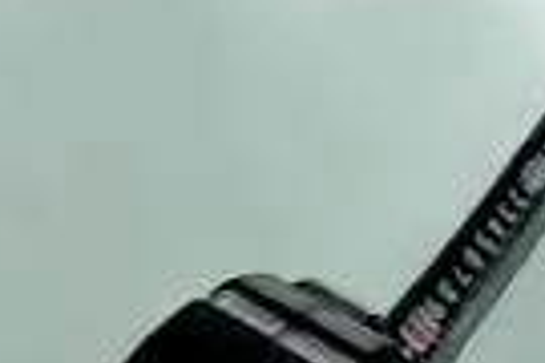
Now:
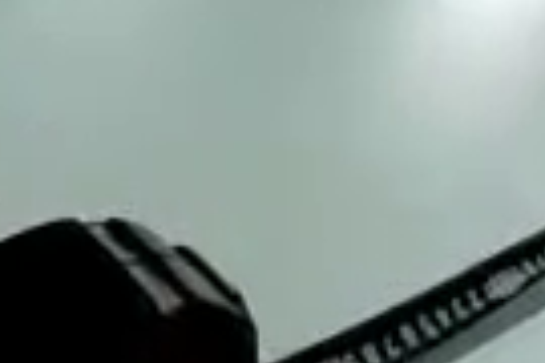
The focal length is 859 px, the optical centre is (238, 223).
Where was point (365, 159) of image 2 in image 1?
[344, 64]
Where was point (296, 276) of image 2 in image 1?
[333, 217]
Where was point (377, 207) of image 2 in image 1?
[377, 115]
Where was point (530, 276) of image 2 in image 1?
out of view
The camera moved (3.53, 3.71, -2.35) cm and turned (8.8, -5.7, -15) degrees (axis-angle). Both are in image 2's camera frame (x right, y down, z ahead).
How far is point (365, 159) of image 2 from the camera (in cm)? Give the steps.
Match in image 1: (344, 64)
Lens distortion: small
With the camera's turn undone = (344, 64) rotated by (-8.8, 5.7, 15) degrees = (450, 239)
Shift in x = 450 - 365 = 85 px
Pixels from centre = 450 - 238 = 212 px
Depth = (focal length * move right - pixels from centre * move ahead) / shift = (859 * 3.53 - 212 * (-2.35)) / 85 = (3032.27 - (-498.2)) / 85 = 3530.47 / 85 = 41.5 cm
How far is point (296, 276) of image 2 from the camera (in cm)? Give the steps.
Match in image 1: (333, 217)
Lens distortion: small
With the camera's turn undone = (333, 217) rotated by (-8.8, 5.7, 15) degrees = (402, 386)
Shift in y = 386 - 276 = 110 px
Pixels from centre = 386 - 223 = 163 px
Depth = (focal length * move down - pixels from centre * move ahead) / shift = (859 * 3.71 - 163 * (-2.35)) / 110 = (3186.89 - (-383.05)) / 110 = 3569.94 / 110 = 32.5 cm
